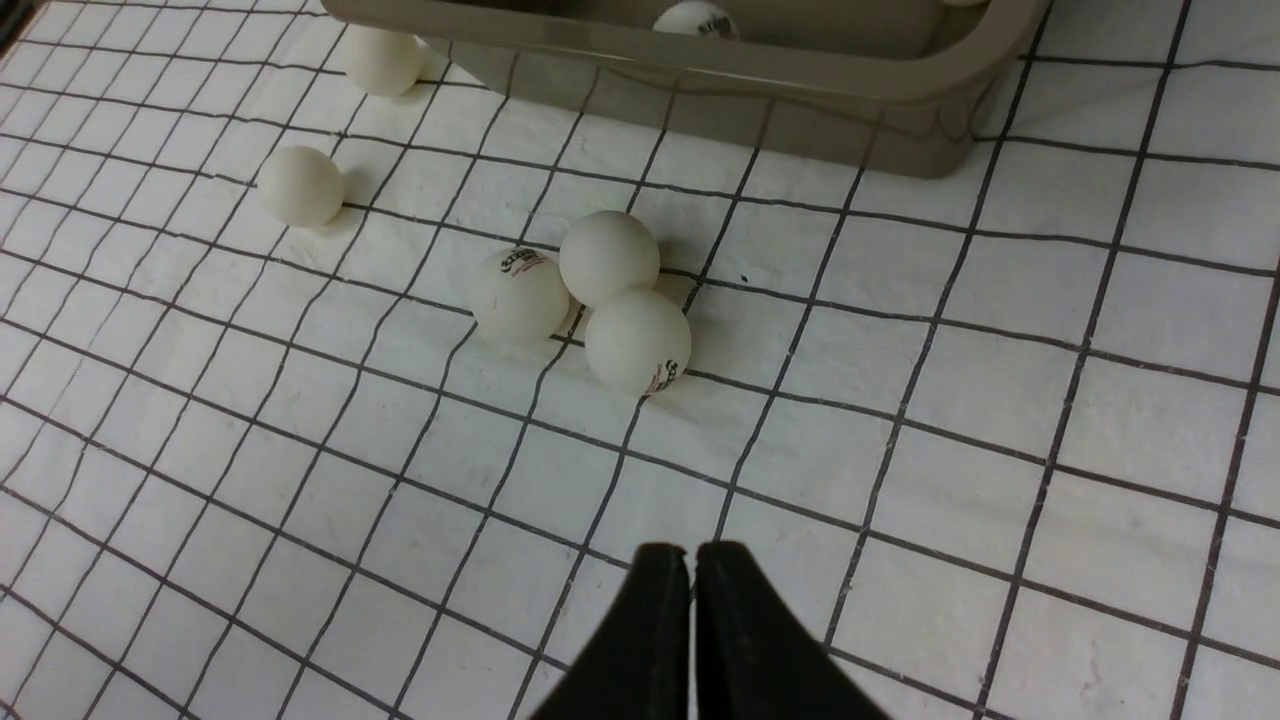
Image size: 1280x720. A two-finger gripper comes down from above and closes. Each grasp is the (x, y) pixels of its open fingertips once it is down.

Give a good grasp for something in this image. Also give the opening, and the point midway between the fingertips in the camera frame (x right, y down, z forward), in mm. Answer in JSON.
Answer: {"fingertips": [[590, 410], [709, 306]], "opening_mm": 61, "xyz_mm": [-4, -7, 350]}

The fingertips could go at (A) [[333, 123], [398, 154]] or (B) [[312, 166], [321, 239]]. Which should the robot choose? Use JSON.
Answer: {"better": "B", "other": "misses"}

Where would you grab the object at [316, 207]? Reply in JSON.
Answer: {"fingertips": [[258, 237], [375, 165]]}

